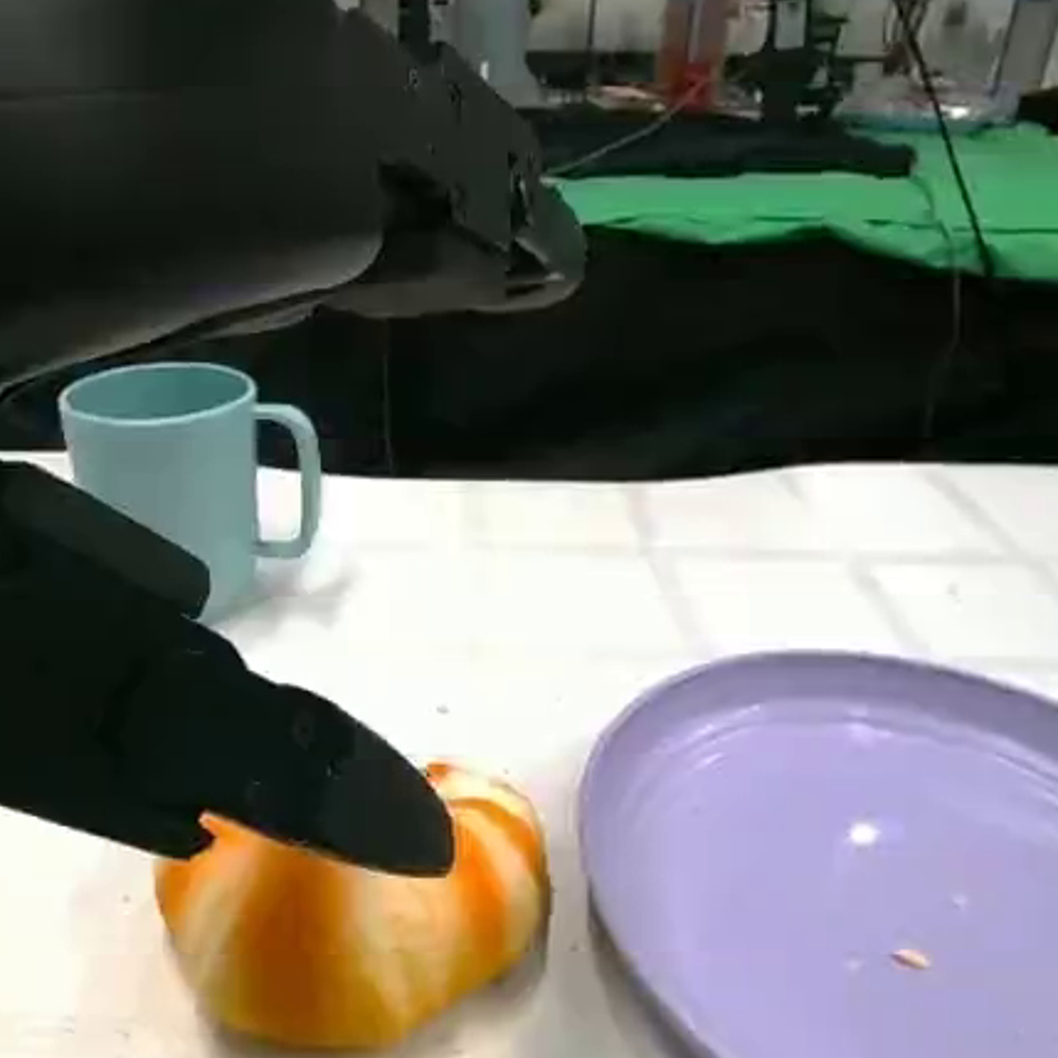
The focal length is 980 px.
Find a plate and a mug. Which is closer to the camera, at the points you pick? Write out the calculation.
Plate: at (884, 879), depth ≈ 28.4 cm
Mug: at (159, 435), depth ≈ 36.6 cm
Compare the depths: 28.4 < 36.6
Answer: plate
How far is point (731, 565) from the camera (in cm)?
46.8
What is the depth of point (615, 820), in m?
0.297
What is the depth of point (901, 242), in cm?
75.0
